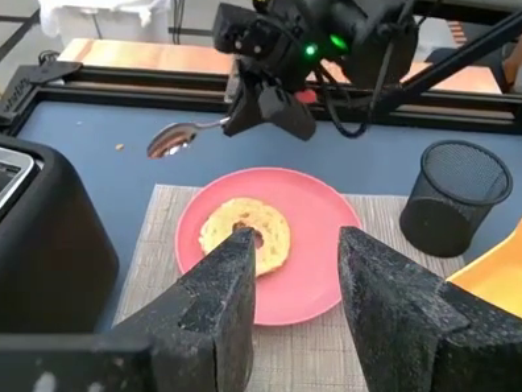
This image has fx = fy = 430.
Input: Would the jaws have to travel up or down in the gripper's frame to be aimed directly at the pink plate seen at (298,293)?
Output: Move down.
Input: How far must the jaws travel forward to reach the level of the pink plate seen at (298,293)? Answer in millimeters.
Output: 270 mm from the fingertips.
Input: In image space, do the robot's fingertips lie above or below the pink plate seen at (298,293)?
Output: In the picture, the robot's fingertips are above the pink plate seen at (298,293).
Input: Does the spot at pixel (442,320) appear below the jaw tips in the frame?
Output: Yes.
